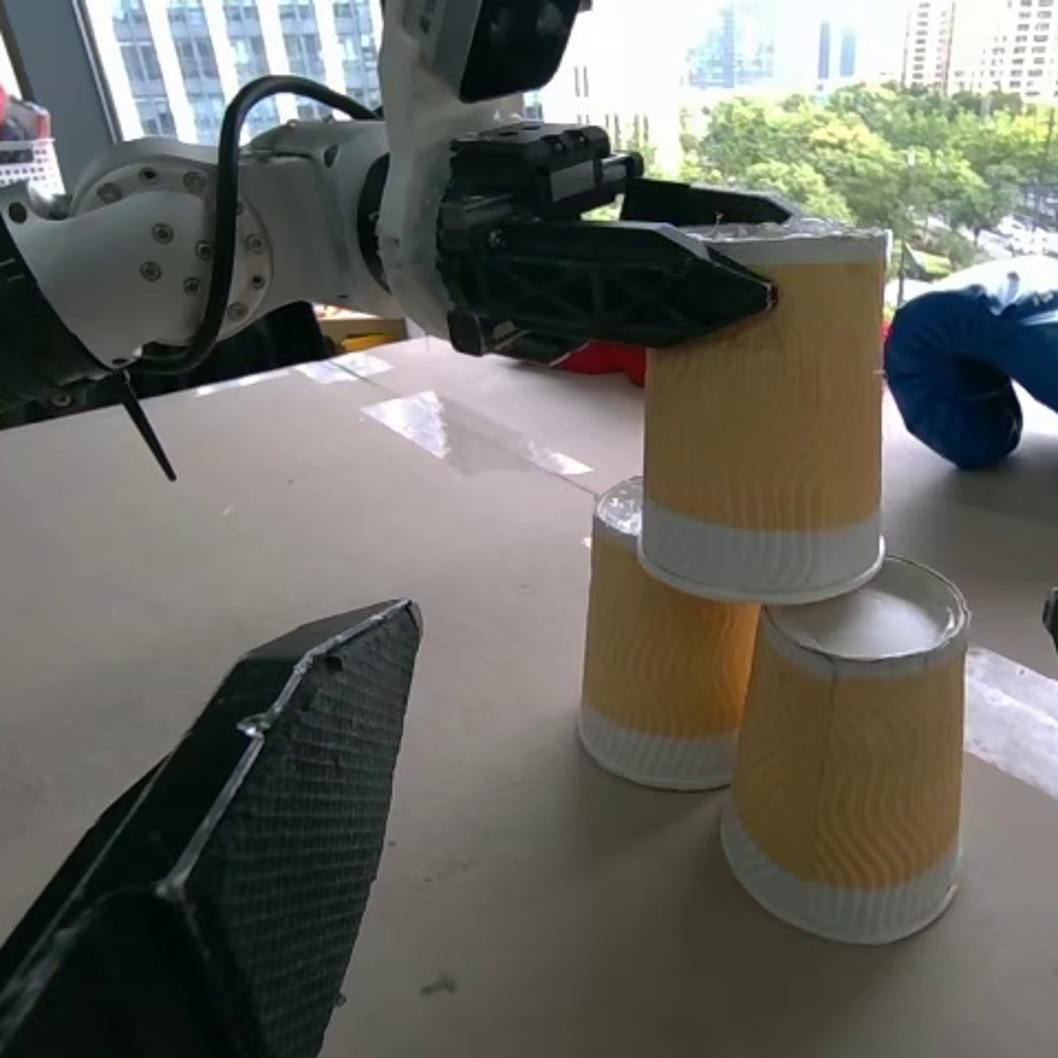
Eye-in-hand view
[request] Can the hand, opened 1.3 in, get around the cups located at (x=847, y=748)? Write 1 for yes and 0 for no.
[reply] 0
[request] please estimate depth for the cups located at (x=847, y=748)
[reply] 21.7 cm
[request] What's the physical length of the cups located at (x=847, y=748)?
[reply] 8.8 cm
